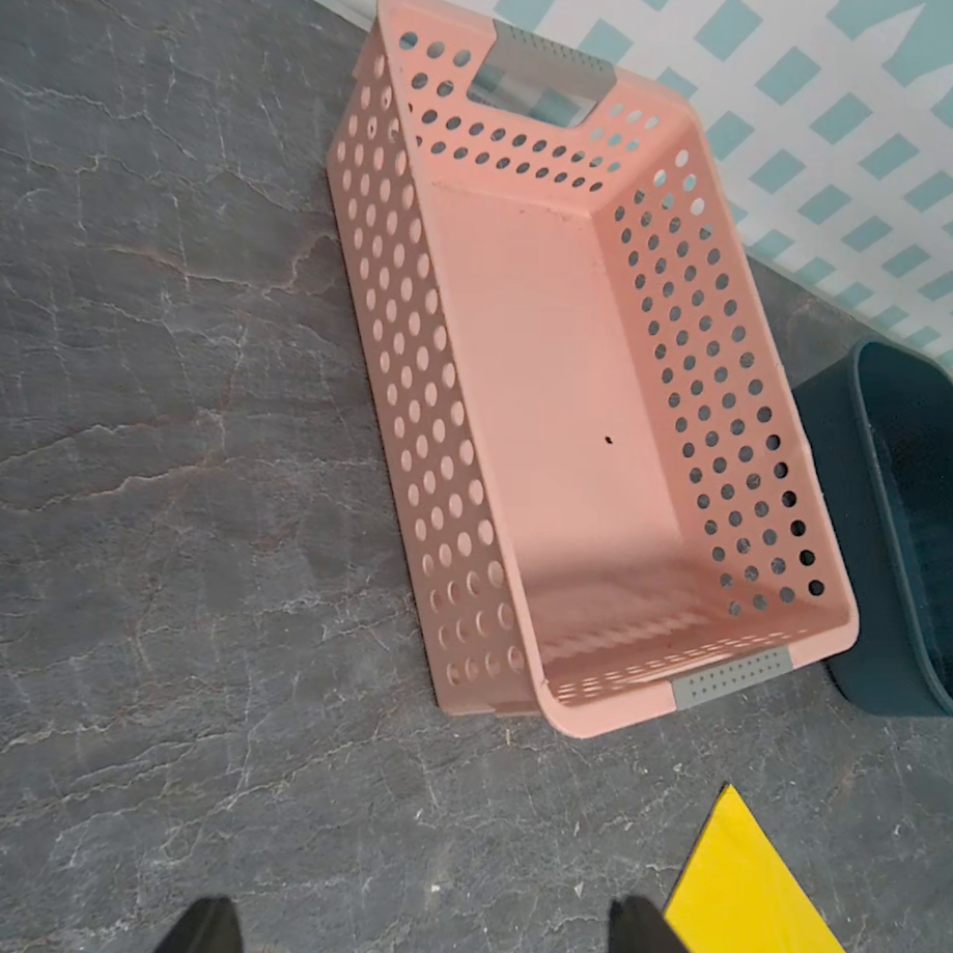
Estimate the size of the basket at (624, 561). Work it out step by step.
Actual size ≈ 29.7 cm
Opposite edges: (451, 5), (664, 712)
Apparent size = √((664 - 451)² + (712 - 5)²) = 738 px
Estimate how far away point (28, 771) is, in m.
0.229
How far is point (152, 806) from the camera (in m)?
0.244
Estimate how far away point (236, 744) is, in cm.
26.4
